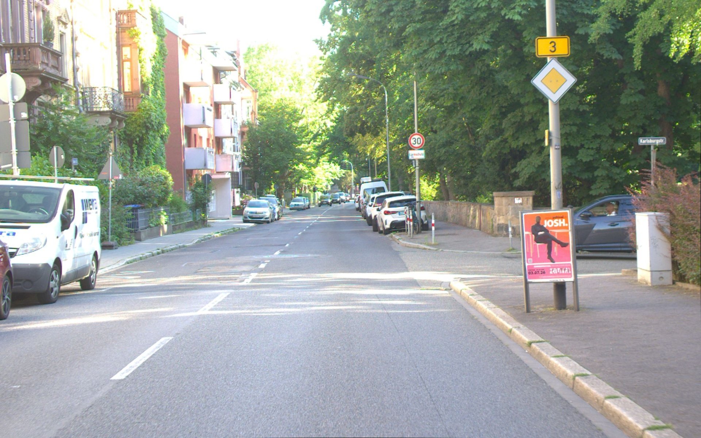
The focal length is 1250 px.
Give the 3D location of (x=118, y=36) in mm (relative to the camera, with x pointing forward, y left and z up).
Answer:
(54895, 10085, 7769)

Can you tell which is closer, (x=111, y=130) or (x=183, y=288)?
(x=183, y=288)

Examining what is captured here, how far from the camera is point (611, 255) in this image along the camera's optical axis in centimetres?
3371

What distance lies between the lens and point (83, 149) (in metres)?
38.8

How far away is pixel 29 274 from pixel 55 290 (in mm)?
545

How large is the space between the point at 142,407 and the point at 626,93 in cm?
3611

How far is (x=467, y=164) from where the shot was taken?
64.7 metres

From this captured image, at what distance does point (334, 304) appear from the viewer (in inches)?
708

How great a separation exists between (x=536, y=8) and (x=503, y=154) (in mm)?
9258

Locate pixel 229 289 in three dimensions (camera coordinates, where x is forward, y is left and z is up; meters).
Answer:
(21.19, 2.01, -1.27)

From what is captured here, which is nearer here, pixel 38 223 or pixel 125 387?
pixel 125 387

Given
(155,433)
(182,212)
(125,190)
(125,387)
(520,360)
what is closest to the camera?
(155,433)

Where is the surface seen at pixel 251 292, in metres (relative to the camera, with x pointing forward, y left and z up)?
(20.03, 1.55, -1.24)

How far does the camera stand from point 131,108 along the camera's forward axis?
52016 mm

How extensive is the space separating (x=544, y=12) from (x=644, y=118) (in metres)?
6.00

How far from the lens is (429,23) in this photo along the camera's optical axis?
42319 mm

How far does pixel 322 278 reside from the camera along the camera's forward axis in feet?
79.7

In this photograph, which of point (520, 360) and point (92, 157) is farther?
point (92, 157)

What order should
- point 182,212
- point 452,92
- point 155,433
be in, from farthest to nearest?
1. point 182,212
2. point 452,92
3. point 155,433

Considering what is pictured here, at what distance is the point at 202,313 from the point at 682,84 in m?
29.5

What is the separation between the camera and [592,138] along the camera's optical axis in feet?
134

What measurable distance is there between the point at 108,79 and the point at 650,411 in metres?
46.1

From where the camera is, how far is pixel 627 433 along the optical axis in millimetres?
8402
